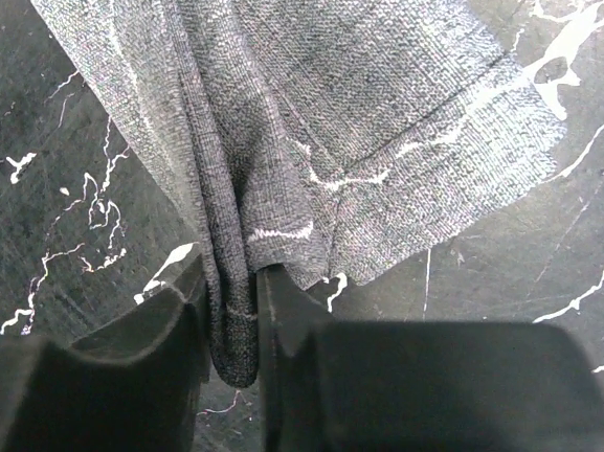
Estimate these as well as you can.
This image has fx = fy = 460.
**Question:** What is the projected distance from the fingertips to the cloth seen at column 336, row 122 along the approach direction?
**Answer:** Roughly 2.1 centimeters

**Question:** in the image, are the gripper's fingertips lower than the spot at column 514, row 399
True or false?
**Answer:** False

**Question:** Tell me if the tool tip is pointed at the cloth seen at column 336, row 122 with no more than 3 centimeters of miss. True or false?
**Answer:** False

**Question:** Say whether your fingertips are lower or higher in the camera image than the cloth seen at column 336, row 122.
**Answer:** Lower

